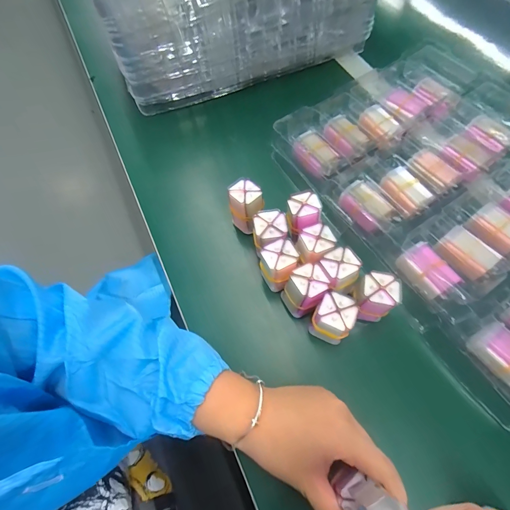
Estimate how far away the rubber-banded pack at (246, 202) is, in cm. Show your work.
Opposite edges: (243, 178), (250, 234)
Actual span ≈ 6.9 cm
Span in pixels = √((250 − 243)² + (234 − 178)²) = 56 px
Focal length ≈ 300 px
Depth = focal length × actual span / span in pixels = 300 × 6.9 / 56 = 37.0 cm
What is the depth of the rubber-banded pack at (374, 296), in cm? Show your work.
Opposite edges: (374, 271), (374, 322)
Actual span ≈ 5.2 cm
Span in pixels = 322 − 271 = 51 px
Depth = focal length × actual span / span in pixels = 300 × 5.2 / 51 = 30.6 cm
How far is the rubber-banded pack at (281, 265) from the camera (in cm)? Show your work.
Opposite edges: (259, 250), (283, 289)
Actual span ≈ 5.0 cm
Span in pixels = √((283 − 259)² + (289 − 250)²) = 46 px
Depth = focal length × actual span / span in pixels = 300 × 5.0 / 46 = 32.6 cm
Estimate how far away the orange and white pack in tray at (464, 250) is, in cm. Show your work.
Opposite edges: (442, 237), (489, 271)
Actual span ≈ 6.3 cm
Span in pixels = √((489 − 442)² + (271 − 237)²) = 58 px
Depth = focal length × actual span / span in pixels = 300 × 6.3 / 58 = 32.6 cm
